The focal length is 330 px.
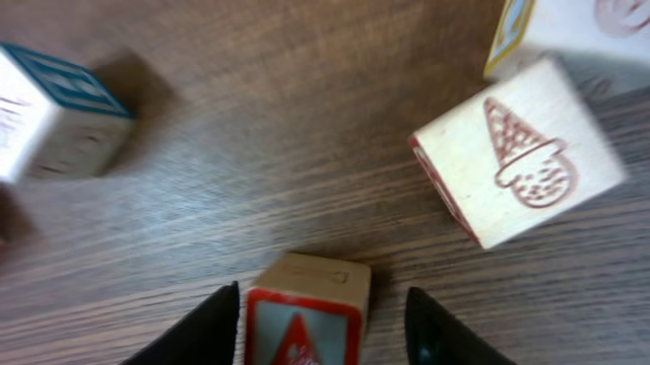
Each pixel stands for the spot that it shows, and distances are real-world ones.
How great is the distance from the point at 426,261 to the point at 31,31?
16.8cm

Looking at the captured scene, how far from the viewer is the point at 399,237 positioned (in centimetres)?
10.3

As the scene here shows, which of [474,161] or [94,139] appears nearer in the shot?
[474,161]

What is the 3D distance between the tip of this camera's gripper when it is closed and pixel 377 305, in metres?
0.02

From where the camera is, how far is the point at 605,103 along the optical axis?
0.294 feet

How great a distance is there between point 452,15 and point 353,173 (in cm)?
5.5

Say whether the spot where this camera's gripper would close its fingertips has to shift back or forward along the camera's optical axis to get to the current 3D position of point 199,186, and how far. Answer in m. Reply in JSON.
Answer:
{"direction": "forward", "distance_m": 0.021}

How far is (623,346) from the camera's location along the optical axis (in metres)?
0.09

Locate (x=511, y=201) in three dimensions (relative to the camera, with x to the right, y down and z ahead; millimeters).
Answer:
(40, 4, 69)

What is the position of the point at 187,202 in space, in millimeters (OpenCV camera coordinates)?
(-48, 7, 118)

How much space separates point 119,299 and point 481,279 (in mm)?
131

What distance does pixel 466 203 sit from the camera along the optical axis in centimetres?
7.1

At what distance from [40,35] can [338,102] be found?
12.0 cm

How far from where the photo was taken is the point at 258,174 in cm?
11.1

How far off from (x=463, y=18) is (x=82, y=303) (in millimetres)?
171

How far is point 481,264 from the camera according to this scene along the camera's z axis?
99mm

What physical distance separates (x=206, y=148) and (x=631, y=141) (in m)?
0.13

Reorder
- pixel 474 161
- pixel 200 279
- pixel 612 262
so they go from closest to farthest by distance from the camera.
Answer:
pixel 474 161 → pixel 612 262 → pixel 200 279

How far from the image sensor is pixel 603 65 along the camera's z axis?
0.07 metres

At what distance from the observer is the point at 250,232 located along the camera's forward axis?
11.4 centimetres

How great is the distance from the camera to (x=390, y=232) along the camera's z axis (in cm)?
10.4

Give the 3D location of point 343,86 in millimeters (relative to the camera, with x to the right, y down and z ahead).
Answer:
(7, -30, 104)

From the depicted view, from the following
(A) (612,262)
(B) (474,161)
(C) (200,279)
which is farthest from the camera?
(C) (200,279)

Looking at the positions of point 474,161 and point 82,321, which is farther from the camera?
point 82,321

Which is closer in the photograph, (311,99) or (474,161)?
(474,161)

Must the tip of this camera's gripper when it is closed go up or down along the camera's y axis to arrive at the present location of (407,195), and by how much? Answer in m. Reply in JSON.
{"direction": "up", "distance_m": 0.031}

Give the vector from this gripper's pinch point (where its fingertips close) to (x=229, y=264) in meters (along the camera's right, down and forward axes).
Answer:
(-0.032, -0.006, 0.021)
